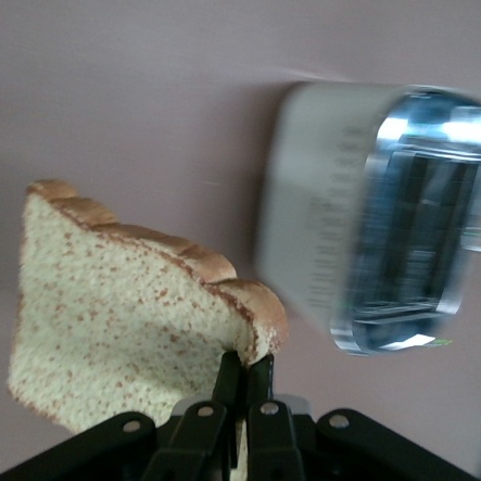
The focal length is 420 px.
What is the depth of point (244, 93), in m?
0.440
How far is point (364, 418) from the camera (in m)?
0.111
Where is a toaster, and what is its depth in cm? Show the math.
Location: (382, 172)
Opposite edges: (339, 347), (404, 85)
Size in the image = √((404 - 339)² + (347 - 85)²) = 270 px
Physical size ≈ 23.1 cm
Distance from the camera = focal length · physical size / size in the image = 420 · 23.1 / 270 = 35.9 cm
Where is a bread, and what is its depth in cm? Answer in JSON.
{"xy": [131, 315], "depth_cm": 16.7}
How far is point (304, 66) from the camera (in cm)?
46.2
